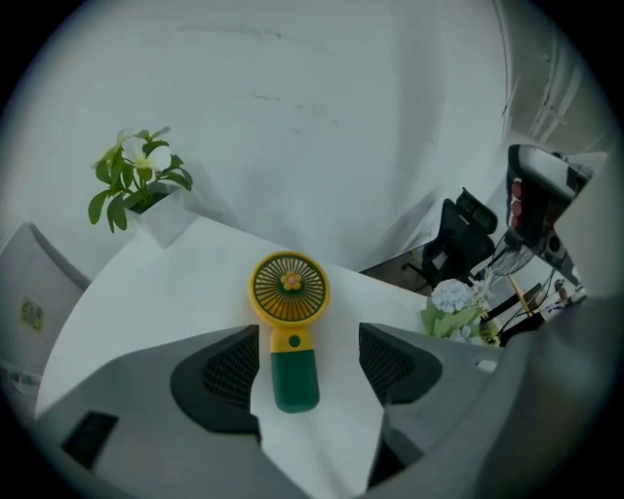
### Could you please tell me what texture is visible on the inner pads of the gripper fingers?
A fine, raised grid-like texture

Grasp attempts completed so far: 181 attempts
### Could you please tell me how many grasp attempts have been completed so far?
181 attempts

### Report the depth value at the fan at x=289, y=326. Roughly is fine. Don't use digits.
five inches

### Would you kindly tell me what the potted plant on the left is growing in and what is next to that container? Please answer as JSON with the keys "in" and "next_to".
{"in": "white pot", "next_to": "pale wall"}

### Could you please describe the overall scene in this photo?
A wide-angle view looks past two dark gripper fingers at a white table with a yellow and green handheld fan lying on it. A potted plant with a white flower stands towards the left, and pale blue flowers with green leaves are on the right. A plain pale wall is behind the table, with a black office chair in the background.

